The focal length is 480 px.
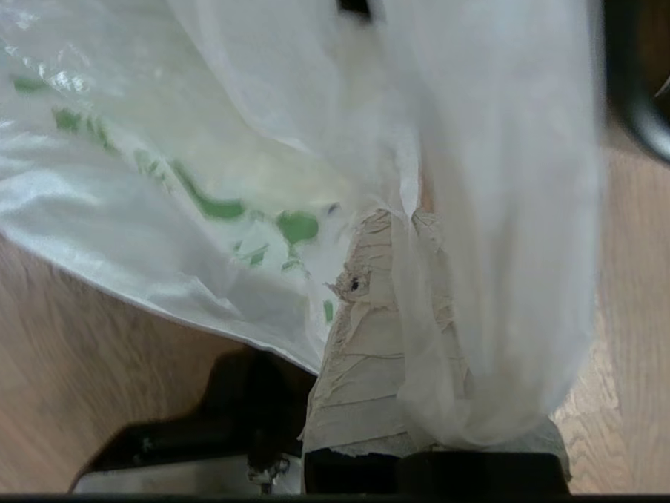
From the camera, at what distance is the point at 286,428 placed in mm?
542

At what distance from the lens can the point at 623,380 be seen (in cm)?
69.3

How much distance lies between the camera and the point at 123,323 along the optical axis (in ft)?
2.52

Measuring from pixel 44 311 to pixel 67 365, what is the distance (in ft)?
0.34

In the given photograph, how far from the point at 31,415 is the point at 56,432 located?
0.05 m

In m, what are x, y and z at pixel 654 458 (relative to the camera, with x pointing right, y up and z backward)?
(0.521, -0.337, -0.741)

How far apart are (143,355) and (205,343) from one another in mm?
113

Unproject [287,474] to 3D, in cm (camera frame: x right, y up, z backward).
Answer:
(-4.8, -22.3, -48.0)

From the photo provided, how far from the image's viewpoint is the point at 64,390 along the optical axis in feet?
2.75

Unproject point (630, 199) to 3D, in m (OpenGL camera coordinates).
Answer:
(0.378, 0.067, -0.588)

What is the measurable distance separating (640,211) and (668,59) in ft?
0.60

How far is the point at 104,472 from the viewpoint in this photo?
0.54 m

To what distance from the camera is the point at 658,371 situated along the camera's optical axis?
2.237 feet

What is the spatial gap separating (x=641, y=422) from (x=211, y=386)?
65.8 cm

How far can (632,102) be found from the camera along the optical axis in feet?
0.90

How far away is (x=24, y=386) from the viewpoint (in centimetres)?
84.3

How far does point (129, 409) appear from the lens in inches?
33.08
